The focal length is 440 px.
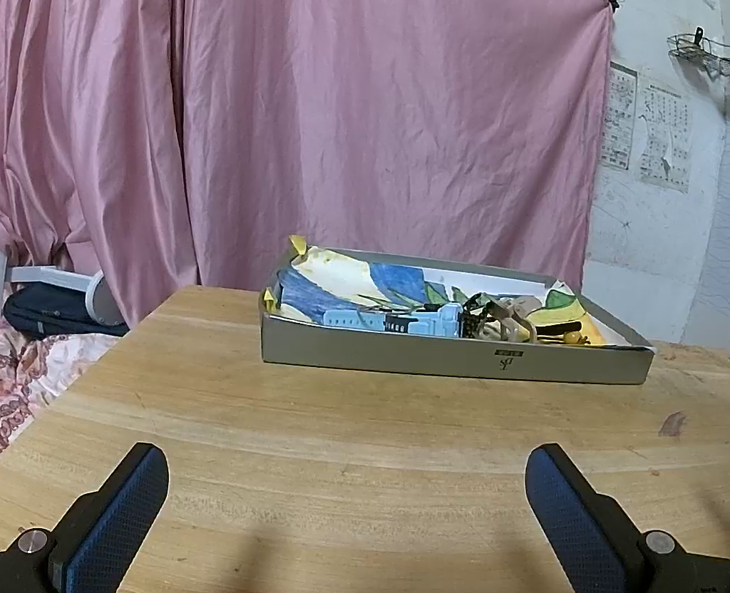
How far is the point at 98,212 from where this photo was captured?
0.688m

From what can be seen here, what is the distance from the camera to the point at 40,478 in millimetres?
156

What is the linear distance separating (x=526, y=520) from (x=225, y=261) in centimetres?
83.2

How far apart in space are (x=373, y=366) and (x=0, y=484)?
10.03 inches

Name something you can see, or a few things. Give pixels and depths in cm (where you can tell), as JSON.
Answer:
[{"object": "pink curtain", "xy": [269, 58], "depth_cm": 84.4}, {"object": "blue strip", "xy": [376, 320]}, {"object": "round wooden table", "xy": [376, 486], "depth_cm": 20.1}, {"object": "shallow grey box", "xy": [455, 361], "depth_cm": 31.7}]

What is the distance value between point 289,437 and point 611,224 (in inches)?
42.57

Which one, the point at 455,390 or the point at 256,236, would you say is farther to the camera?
the point at 256,236

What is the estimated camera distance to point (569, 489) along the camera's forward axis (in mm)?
79

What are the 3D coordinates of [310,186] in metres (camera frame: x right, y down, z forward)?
(-0.119, -0.245, 0.946)

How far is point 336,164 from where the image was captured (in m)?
0.931

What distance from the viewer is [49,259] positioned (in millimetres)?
912

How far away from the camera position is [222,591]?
0.130 meters

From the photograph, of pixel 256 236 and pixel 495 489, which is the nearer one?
pixel 495 489

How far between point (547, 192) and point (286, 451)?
0.903 meters

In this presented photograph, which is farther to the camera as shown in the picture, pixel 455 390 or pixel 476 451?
pixel 455 390

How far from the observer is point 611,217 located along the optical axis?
1.010 meters

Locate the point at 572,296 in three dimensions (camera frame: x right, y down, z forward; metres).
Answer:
(0.260, -0.003, 0.505)

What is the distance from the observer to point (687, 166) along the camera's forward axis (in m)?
0.951
